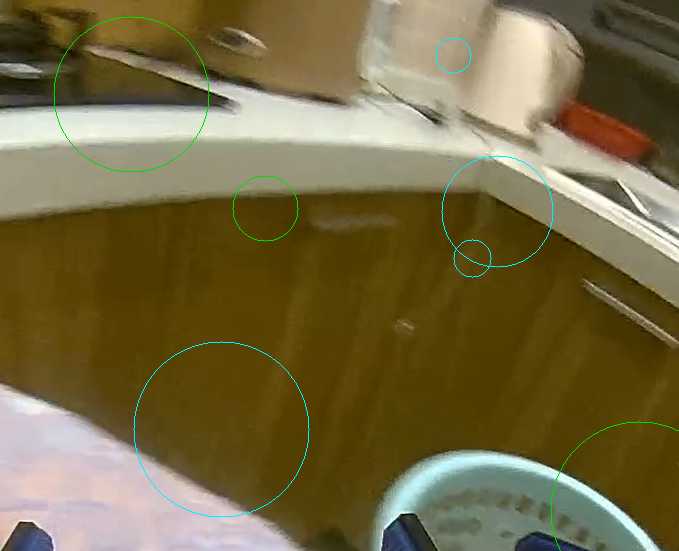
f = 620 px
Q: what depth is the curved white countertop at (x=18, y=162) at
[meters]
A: 0.346 m
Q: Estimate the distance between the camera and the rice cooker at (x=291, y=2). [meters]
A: 0.693 m
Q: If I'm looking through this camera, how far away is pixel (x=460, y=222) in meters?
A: 0.844 m
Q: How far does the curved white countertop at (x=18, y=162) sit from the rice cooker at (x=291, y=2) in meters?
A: 0.455 m
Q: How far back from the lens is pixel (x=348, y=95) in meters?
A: 0.792 m
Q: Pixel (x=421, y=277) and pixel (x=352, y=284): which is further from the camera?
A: pixel (x=421, y=277)
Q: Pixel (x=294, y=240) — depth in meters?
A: 0.613 m
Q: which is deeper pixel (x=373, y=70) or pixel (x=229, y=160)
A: pixel (x=373, y=70)
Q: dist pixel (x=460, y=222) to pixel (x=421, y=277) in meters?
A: 0.096 m
